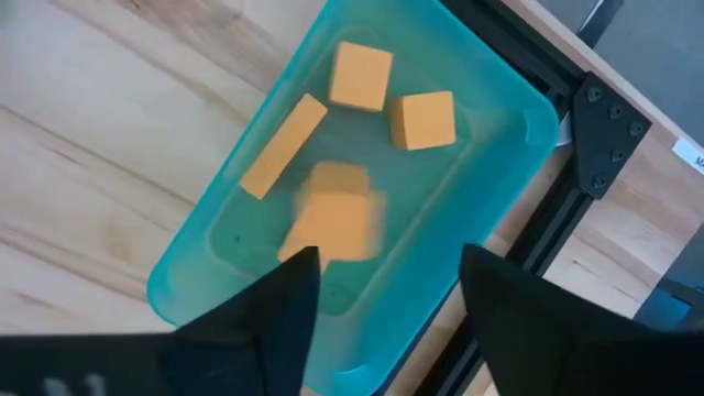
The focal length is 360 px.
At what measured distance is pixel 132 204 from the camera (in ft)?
0.693

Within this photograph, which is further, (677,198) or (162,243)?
(677,198)

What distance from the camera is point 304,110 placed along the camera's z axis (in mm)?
183

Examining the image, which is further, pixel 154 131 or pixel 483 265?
pixel 154 131

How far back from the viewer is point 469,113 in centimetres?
23.5

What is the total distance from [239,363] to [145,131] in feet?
0.640

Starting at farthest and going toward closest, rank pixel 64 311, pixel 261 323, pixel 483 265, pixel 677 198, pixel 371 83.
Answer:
pixel 677 198 → pixel 64 311 → pixel 371 83 → pixel 483 265 → pixel 261 323

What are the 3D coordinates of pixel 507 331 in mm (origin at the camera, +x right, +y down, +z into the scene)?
(33, 28, 77)

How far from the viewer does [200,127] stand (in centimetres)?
20.9

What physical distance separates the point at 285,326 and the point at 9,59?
8.84 inches

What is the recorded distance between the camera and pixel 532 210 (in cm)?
26.0

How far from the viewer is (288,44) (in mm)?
209

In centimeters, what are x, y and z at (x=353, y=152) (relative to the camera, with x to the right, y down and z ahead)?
(-0.1, -3.1, 22.8)

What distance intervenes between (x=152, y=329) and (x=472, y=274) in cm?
22.1

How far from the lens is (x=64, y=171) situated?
0.659 ft

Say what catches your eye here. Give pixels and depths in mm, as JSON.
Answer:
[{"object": "black frame rail", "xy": [550, 209], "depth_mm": 254}, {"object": "teal tray", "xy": [220, 238], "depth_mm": 224}]

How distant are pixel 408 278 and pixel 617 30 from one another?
0.765 ft

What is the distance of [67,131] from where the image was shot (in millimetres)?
197
